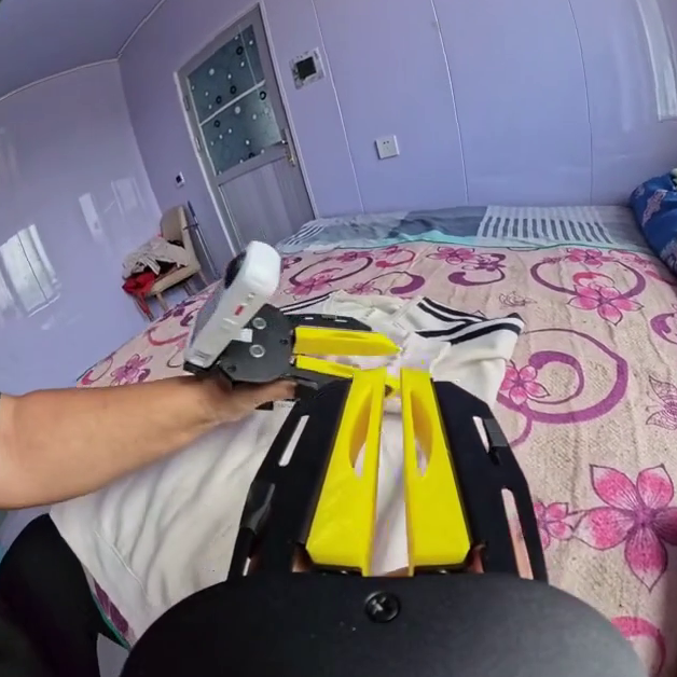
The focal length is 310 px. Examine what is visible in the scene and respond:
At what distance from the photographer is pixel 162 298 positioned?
2277 mm

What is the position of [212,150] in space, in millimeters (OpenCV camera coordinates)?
(-957, -1376, 1976)

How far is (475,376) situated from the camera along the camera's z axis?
0.35 metres

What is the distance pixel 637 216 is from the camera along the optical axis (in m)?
0.69

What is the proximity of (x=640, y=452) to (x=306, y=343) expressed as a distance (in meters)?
0.37

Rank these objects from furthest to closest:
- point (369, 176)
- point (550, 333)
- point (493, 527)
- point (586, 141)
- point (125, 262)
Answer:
point (125, 262)
point (369, 176)
point (586, 141)
point (550, 333)
point (493, 527)

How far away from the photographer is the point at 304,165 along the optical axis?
5.502 ft

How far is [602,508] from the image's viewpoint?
0.18 metres

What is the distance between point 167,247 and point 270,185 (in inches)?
42.02

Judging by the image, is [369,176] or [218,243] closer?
[369,176]

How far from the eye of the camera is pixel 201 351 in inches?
8.52

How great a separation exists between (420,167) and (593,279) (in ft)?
3.64

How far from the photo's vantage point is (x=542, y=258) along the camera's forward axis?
65.7cm

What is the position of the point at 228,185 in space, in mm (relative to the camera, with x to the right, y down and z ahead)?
(-832, -1114, 2077)

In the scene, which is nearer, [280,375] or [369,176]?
[280,375]

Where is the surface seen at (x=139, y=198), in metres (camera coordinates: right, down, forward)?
(-1.855, -1.299, 2.413)

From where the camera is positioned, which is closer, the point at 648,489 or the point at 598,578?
the point at 598,578

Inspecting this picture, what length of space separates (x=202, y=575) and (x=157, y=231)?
3067mm

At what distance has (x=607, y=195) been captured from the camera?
920 millimetres

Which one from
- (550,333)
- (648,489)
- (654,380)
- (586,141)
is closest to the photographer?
(648,489)

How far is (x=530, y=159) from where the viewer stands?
3.452 feet

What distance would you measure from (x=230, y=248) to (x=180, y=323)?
1.62 metres

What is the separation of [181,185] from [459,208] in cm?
221.0
